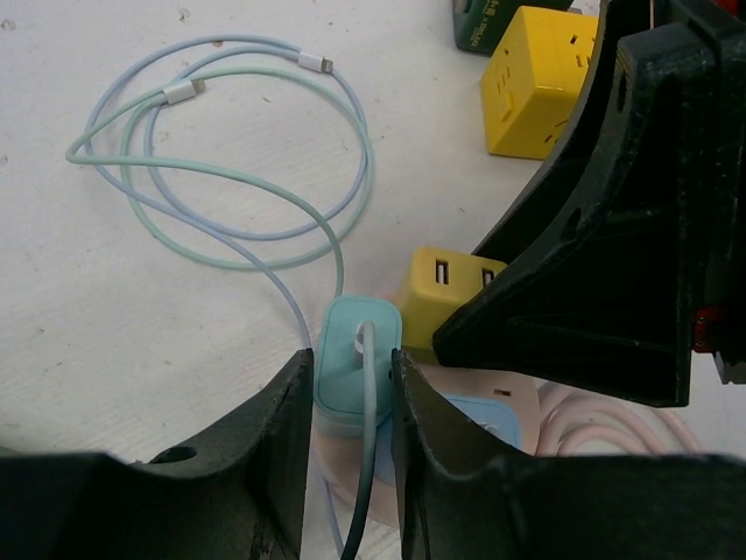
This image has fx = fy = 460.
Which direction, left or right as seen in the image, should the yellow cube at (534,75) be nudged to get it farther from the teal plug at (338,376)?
Right
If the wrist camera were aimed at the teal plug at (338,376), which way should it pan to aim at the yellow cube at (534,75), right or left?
Right
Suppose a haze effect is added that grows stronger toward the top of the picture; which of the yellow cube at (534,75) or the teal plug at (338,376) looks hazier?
The yellow cube
